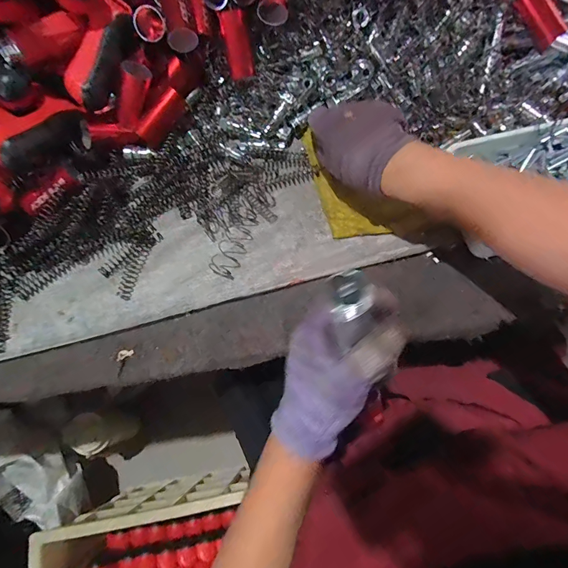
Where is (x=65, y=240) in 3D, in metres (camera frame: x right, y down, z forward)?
(-0.230, -0.046, 0.378)

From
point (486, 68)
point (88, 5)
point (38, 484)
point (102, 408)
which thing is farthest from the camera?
point (102, 408)

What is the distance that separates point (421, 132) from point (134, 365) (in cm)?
40.0

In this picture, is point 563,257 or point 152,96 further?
point 152,96

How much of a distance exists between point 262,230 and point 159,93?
193 millimetres

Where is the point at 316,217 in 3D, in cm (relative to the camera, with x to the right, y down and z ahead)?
(3.6, -7.5, 40.0)

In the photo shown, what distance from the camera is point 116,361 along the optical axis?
355 mm

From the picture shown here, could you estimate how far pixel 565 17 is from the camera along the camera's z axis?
0.407m

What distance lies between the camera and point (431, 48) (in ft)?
1.333

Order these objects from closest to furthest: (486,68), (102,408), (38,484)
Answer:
1. (486,68)
2. (38,484)
3. (102,408)

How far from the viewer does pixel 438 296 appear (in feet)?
1.214

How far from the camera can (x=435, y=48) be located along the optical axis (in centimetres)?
40.7

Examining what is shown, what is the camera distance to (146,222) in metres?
0.399

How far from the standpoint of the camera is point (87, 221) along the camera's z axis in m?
0.379

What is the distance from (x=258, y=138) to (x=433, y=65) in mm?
216

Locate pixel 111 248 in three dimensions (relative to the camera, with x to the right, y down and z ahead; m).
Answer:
(-0.187, -0.038, 0.389)

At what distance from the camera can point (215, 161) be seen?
0.417m

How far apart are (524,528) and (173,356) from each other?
0.295m

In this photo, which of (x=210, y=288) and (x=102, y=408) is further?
(x=102, y=408)

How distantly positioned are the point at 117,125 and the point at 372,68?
289 millimetres

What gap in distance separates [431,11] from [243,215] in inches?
11.85

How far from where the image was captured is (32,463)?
25.65 inches
